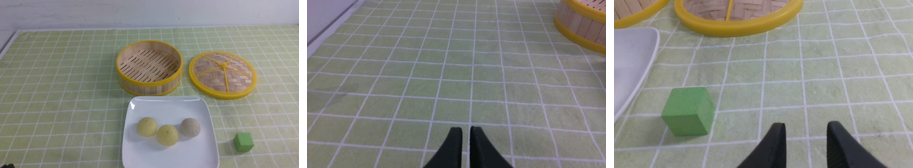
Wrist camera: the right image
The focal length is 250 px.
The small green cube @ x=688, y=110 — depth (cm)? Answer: Roughly 22.9 centimeters from the viewpoint.
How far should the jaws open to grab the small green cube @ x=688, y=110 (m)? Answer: I'd say 0.052 meters.
